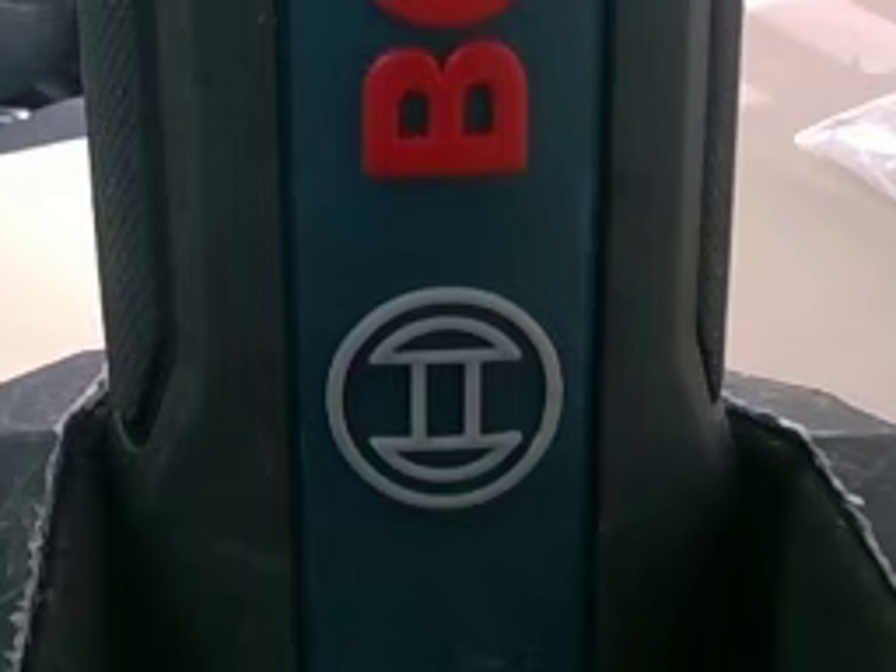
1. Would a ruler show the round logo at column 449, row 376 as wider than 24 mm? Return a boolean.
False
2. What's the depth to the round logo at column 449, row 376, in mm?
About 67 mm
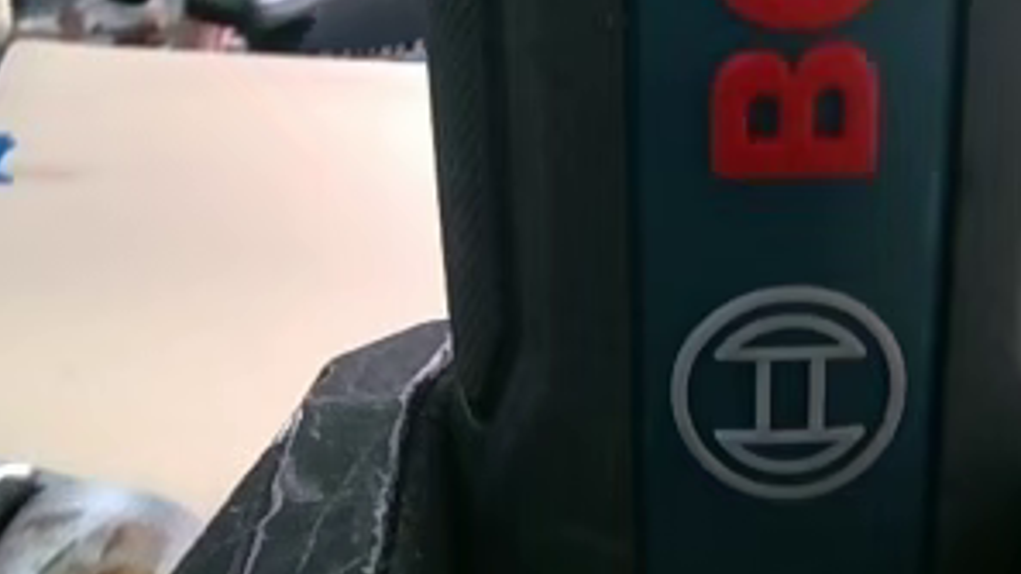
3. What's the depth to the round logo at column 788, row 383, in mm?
About 67 mm
